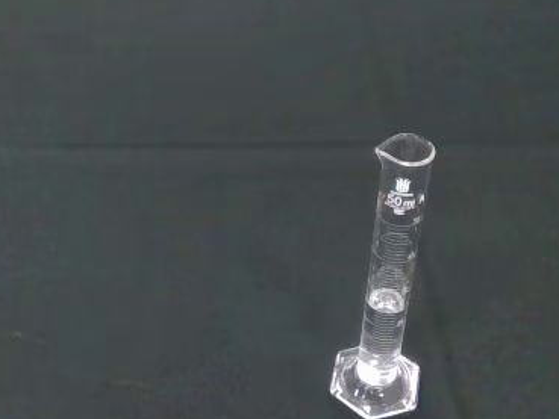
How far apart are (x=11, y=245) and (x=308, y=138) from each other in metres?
0.270

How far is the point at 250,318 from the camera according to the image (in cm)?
65.6

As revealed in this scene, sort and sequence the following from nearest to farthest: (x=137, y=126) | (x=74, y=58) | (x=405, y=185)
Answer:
(x=405, y=185), (x=137, y=126), (x=74, y=58)

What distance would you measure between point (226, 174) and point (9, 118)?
21.1 cm

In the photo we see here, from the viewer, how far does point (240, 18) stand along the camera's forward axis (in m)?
0.964

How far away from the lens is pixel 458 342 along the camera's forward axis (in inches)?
25.44

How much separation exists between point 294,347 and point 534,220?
0.234m

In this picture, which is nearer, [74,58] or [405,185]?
[405,185]

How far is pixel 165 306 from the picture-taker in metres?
0.663

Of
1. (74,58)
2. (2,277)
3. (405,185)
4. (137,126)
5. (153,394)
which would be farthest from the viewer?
(74,58)

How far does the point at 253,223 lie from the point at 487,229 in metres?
0.183

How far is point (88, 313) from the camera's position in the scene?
655 mm

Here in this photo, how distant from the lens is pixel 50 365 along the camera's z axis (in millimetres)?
622

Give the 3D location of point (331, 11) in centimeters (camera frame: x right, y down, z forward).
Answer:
(5.5, -21.1, 97.9)

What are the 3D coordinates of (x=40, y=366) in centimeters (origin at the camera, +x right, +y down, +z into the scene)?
(-16.0, 10.6, 62.1)

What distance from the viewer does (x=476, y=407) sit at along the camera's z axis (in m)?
0.606

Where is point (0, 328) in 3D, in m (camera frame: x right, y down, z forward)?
(-0.194, 0.083, 0.644)

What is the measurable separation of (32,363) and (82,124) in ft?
0.878

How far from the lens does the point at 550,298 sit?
0.679 meters

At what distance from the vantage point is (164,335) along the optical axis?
2.111 feet

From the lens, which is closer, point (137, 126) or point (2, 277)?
point (2, 277)

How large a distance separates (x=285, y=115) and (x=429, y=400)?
1.065ft

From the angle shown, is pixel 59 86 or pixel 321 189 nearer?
pixel 321 189
